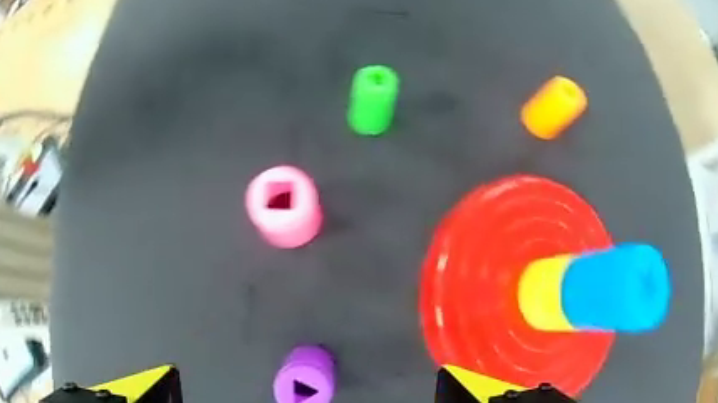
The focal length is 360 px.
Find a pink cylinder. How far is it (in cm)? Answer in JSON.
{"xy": [282, 195], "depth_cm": 20.0}
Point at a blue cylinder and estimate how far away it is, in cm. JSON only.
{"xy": [618, 287], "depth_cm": 11.7}
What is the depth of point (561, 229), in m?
0.21
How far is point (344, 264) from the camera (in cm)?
23.7
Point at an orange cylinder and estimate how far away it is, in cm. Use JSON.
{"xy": [559, 103], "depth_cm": 20.5}
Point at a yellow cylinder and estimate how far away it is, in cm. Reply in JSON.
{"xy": [544, 276], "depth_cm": 18.3}
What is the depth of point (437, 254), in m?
0.22
